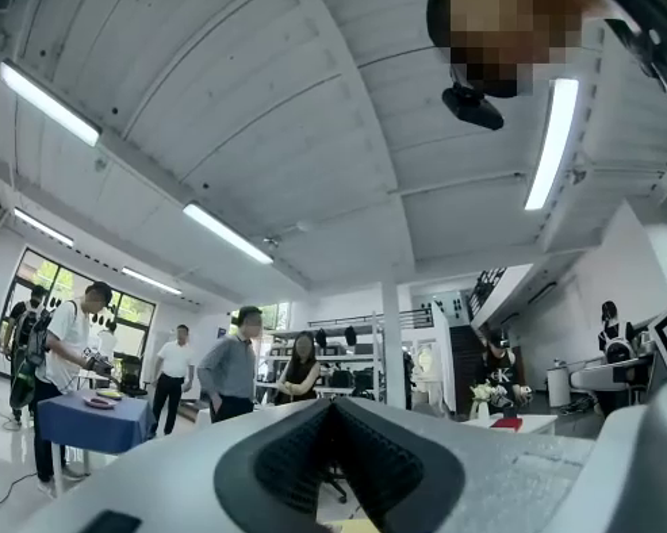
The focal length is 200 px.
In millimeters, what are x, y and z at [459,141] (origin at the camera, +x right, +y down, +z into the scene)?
(1045, -1081, 1457)

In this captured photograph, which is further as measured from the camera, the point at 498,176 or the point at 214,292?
the point at 214,292

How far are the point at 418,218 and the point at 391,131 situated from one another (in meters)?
1.120

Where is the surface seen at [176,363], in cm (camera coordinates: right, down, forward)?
(-233.6, 136.9, 236.1)

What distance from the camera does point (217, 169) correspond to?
5.833ft

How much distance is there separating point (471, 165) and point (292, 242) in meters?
2.300

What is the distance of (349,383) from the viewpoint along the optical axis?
2556mm

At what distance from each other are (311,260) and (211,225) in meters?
1.648

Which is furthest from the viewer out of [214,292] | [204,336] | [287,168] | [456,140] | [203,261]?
[204,336]

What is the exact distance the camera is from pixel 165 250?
2.892 meters

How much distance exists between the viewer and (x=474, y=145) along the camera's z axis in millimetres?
1454

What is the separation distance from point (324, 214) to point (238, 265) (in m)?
1.906

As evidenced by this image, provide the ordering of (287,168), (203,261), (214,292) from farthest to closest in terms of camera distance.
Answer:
(214,292) > (203,261) > (287,168)

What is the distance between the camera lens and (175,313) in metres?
4.598

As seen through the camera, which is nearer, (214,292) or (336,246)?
(336,246)

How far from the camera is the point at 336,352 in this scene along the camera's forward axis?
2780mm

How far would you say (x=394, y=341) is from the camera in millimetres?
2793

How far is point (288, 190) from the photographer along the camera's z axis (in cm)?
204.0

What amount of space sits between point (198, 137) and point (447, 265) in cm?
340.6

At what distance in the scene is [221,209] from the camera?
87.53 inches

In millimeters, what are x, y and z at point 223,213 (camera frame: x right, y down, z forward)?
(-1307, -666, 2281)

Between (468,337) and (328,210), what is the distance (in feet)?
23.356

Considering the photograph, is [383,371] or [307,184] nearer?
[307,184]
